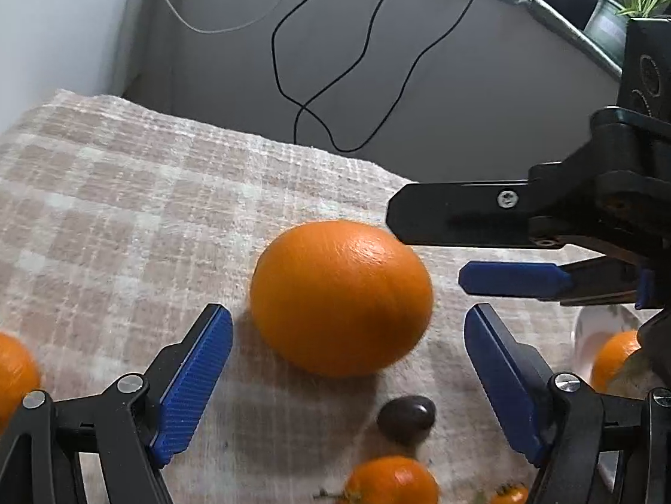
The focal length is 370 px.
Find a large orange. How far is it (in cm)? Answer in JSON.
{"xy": [341, 296], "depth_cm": 12.2}
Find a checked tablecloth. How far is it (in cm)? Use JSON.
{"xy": [104, 196], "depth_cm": 16.0}
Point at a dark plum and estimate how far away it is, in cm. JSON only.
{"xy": [407, 416], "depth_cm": 13.4}
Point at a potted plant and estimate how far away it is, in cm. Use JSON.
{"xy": [619, 4], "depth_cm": 49.6}
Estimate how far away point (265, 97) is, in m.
0.488
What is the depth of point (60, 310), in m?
0.114
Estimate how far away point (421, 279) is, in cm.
13.9
